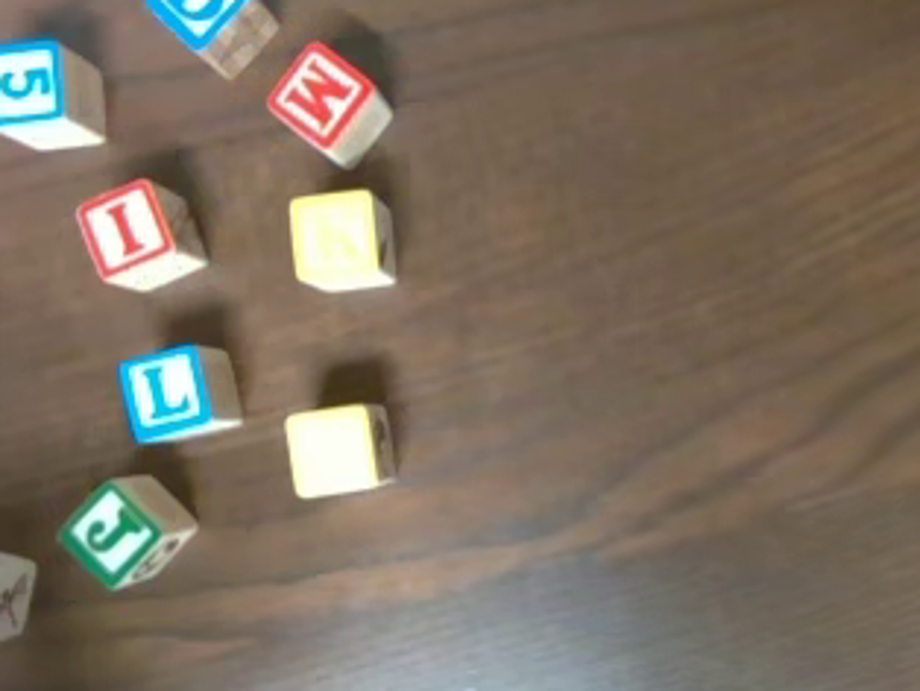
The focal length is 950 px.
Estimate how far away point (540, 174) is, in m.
0.373
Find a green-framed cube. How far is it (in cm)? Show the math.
Position in the image: (124, 534)
Opposite edges: (87, 570), (166, 492)
Span in the image = √((166 − 87)² + (570 − 492)²) = 111 px
Real span ≈ 3.9 cm
Depth = focal length × real span ÷ span in the image = 950 × 3.9 ÷ 111 = 33.4 cm
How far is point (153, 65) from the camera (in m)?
0.378
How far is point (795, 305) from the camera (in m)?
0.370
